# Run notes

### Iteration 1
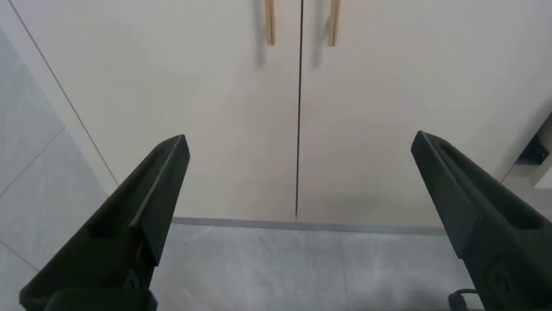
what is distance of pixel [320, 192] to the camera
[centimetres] 59.2 cm
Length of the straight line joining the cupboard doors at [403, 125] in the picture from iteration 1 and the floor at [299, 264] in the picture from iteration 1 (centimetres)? 41.0 cm

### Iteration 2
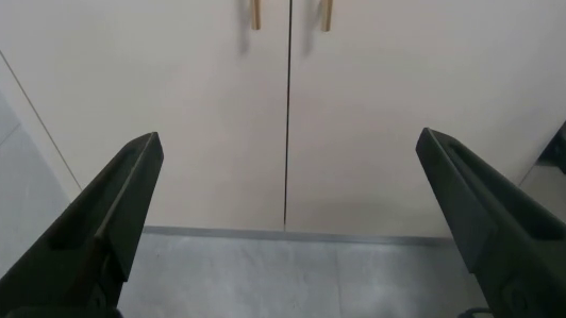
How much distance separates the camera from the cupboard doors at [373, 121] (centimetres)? 48.5 cm
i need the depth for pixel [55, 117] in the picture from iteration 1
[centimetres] 51.2 cm
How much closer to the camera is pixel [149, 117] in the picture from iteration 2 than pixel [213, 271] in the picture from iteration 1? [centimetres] 21.9 cm

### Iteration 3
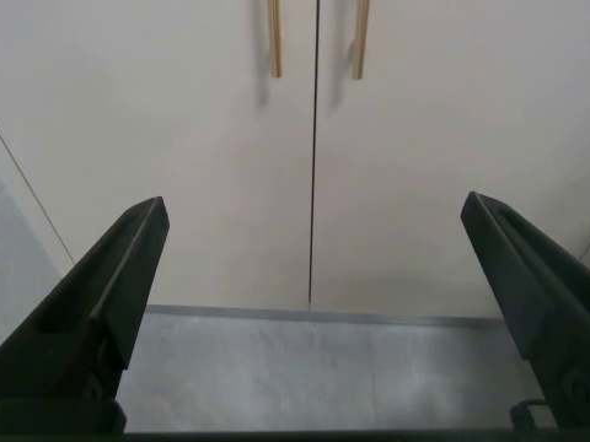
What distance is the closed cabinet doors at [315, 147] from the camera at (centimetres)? 45.7 cm
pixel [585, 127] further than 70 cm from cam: no

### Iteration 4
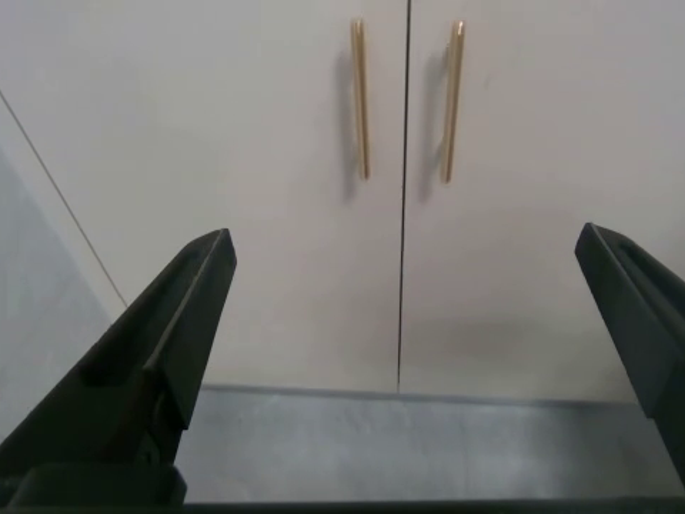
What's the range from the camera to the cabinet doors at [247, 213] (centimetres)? 51.2 cm
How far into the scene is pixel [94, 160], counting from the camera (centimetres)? 49.1 cm
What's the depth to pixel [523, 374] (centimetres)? 65.0 cm
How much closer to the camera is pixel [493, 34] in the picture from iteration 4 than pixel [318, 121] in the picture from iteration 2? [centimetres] 12.9 cm
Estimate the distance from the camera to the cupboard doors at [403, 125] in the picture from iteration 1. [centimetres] 47.2 cm
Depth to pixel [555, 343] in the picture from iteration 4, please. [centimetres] 59.7 cm
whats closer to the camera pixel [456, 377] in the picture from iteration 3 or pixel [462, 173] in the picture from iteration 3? pixel [462, 173] in the picture from iteration 3
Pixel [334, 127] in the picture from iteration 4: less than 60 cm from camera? yes
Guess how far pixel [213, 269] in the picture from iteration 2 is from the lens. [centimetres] 72.4 cm
